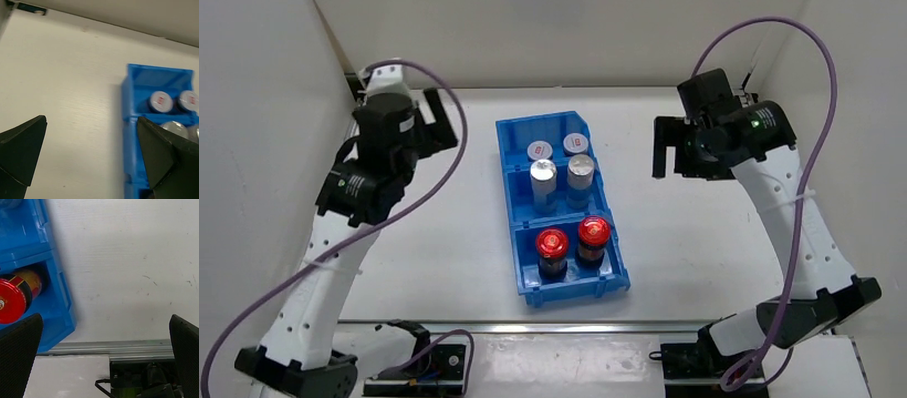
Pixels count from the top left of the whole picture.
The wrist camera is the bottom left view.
how much do we shift the wrist sideways to center the fingers on the aluminium rail @ (158, 346)
(Unit: metres)
Answer:
0.103 m right
Is the red caps @ (1, 299) rightward of where the gripper currently is? Answer yes or no.
Answer:
no
How far in the gripper's pointing direction does the red caps @ (1, 299) lie beyond the fingertips? (Unit: metres)
Answer:
approximately 0.096 m
What's the approach-axis offset to the aluminium rail @ (158, 346) from the fingertips? (Unit: metres)
Answer:
approximately 0.131 m
